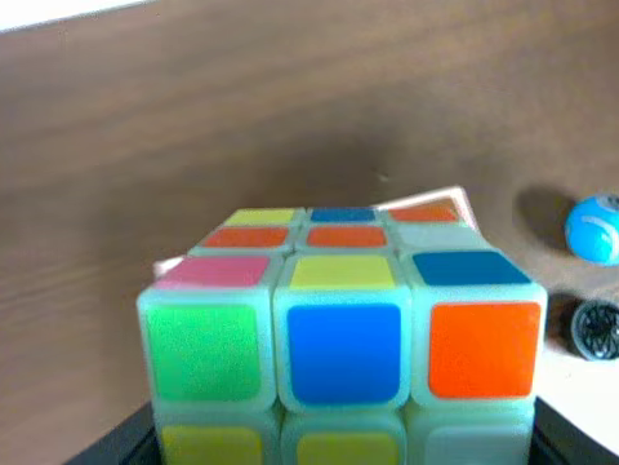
I'm trying to figure out if the spot at <145, 171> or the spot at <424, 230> is closer to the camera. Which? Reply in plain English.

Of the spot at <424, 230> and the spot at <145, 171>, the one nearer the lens is the spot at <424, 230>.

The spot at <458, 154> vs the spot at <259, 269>, which is nearer the lens? Reply in plain English.

Out of the spot at <458, 154> and the spot at <259, 269>, closest to the camera is the spot at <259, 269>.

Between the spot at <245, 395> and the spot at <209, 96>, what's the distance? [cm] Reply in plain English.

The real-world distance between the spot at <245, 395> and the spot at <209, 96> is approximately 36.6 centimetres.

What depth does the camera see the spot at <386, 410> at? [cm] Reply in plain English.

The estimated depth of the spot at <386, 410> from the camera is 6.0 centimetres.

Next: the spot at <245, 395> or the spot at <209, 96>, which is closer to the camera? Reply in plain English.

Checking the spot at <245, 395> against the spot at <209, 96>, the one with less depth is the spot at <245, 395>.

Between the spot at <458, 154> and the spot at <259, 269>, what's the distance? [cm] Reply in plain English.

Measured in 3D, the distance from the spot at <458, 154> to the spot at <259, 269> is 35.5 centimetres.

